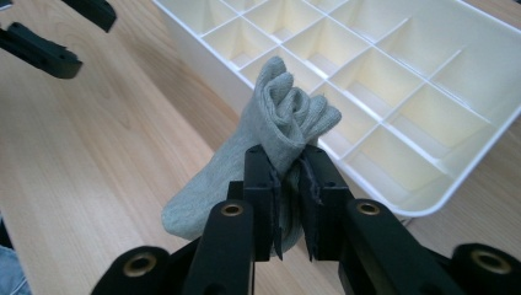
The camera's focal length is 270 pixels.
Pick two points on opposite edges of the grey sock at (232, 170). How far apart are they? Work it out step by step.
True size ≈ 8.1 cm
Edge pixels: (175, 234), (303, 91)
Apparent size = √((303 - 175)² + (234 - 91)²) = 192 px
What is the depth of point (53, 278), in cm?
20.4
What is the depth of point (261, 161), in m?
0.089
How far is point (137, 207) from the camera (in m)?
0.229
